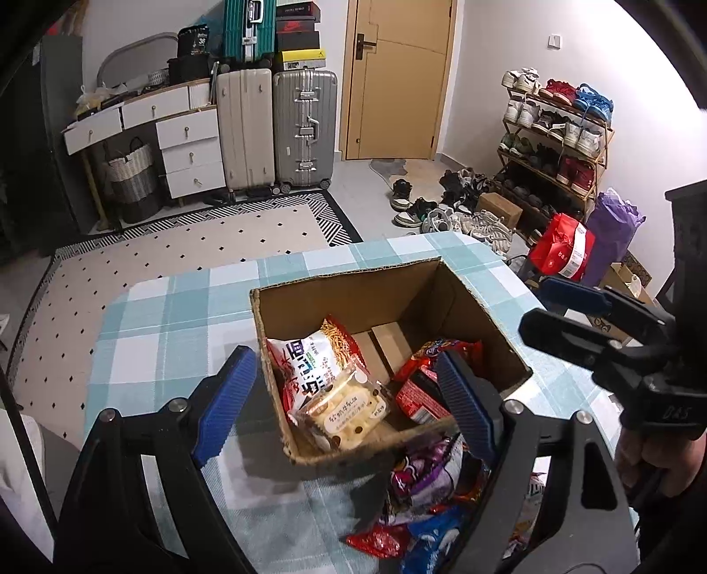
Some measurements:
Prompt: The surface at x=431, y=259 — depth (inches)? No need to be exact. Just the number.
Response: 11

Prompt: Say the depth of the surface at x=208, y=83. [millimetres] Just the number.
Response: 1005

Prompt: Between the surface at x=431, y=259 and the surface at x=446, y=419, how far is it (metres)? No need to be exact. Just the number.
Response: 0.17

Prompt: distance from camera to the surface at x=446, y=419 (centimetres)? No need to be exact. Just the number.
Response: 16

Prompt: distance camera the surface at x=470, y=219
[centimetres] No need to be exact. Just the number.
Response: 137

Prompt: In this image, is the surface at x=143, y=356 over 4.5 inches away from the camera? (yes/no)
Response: Yes

